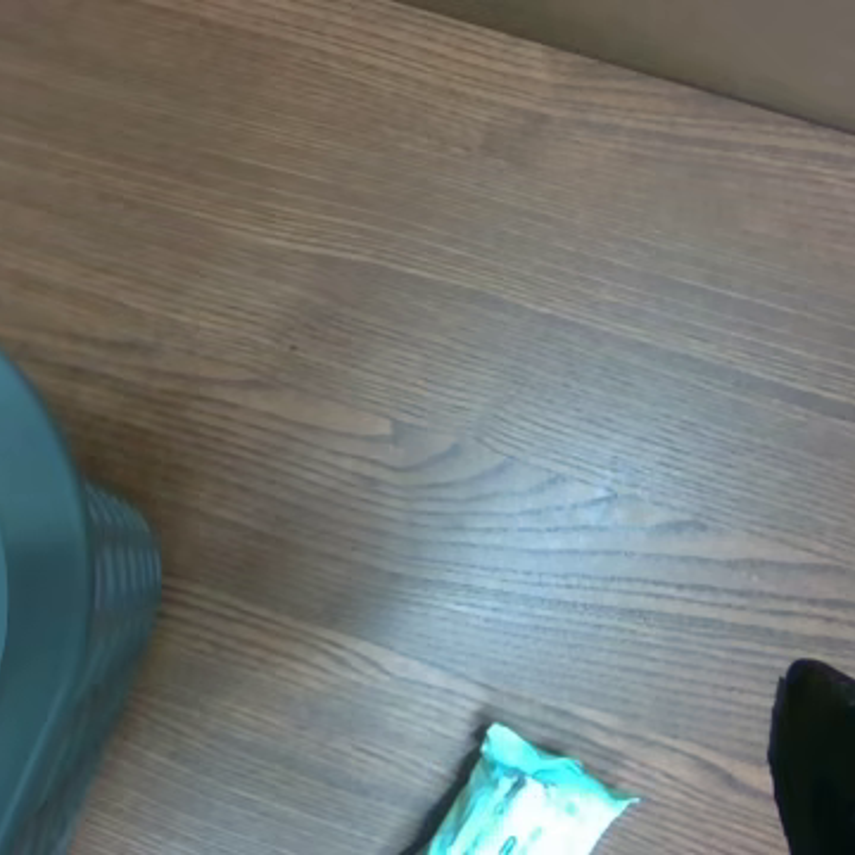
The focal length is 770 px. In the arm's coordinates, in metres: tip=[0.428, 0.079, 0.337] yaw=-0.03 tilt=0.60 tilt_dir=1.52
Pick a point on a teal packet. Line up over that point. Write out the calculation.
Teal packet: at (533, 808)
Where the gripper would land: (341, 578)
Gap right in the image: about 0.097 m
Gap up in the image: about -0.112 m
Image right, in the arm's axes = (cos(yaw), sin(yaw)) = (cos(-0.03), sin(-0.03)) = (1.000, -0.030)
Image up, in the arm's axes = (-sin(yaw), cos(yaw)) = (0.030, 1.000)
Move = gap right * image right + gap up * image up = 0.097 * (1.000, -0.030) + (-0.112) * (0.030, 1.000) = (0.094, -0.115) m
Target = tip + move = (0.428, 0.079) + (0.094, -0.115) = (0.522, -0.036) m
Length of the move = sqrt(0.094^2 + (-0.115)^2) = 0.149 m
Already lined up (within 0.02 m)? 0.149 >= 0.02, so no
